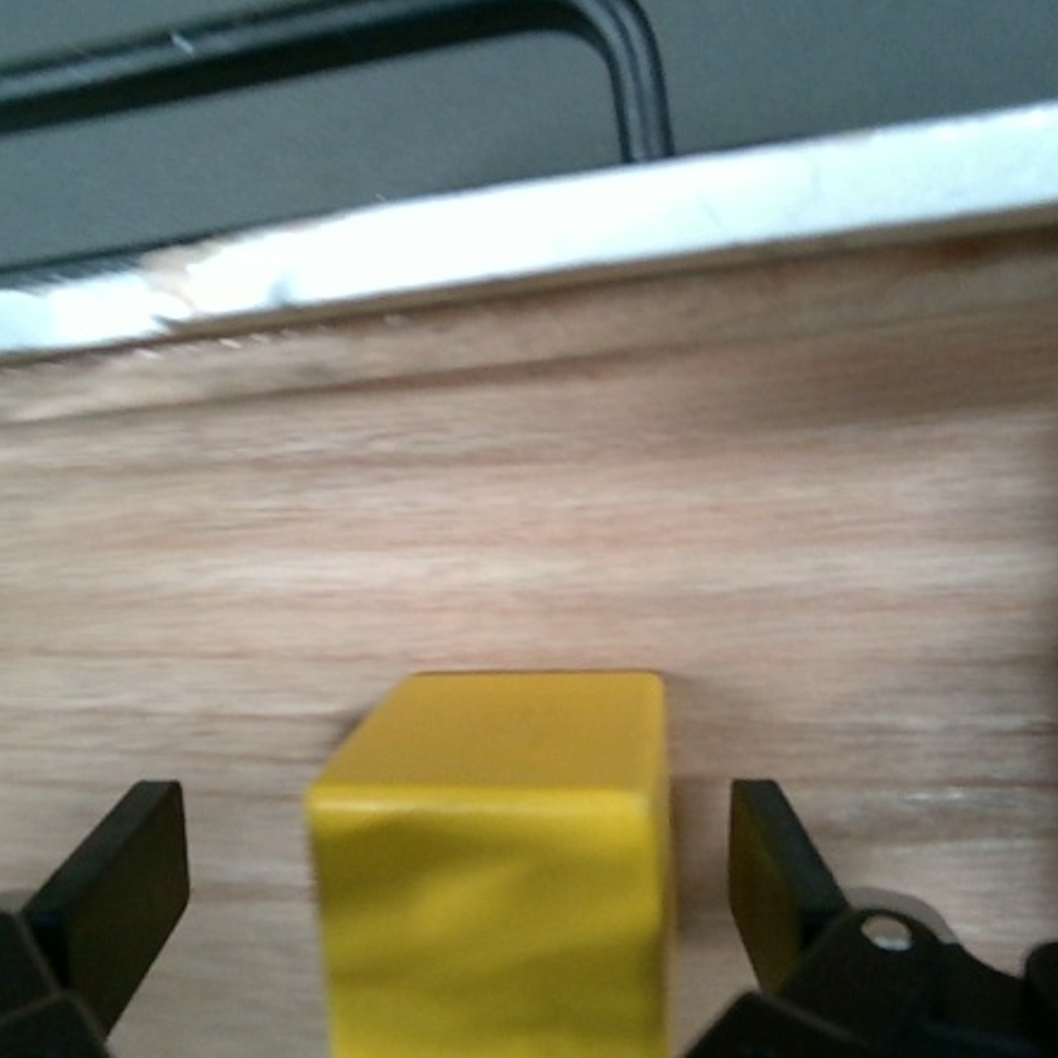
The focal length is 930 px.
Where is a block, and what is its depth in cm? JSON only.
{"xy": [490, 816], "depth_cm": 12.2}
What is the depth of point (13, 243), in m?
0.293
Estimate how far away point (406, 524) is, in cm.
16.6
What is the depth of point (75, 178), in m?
0.285
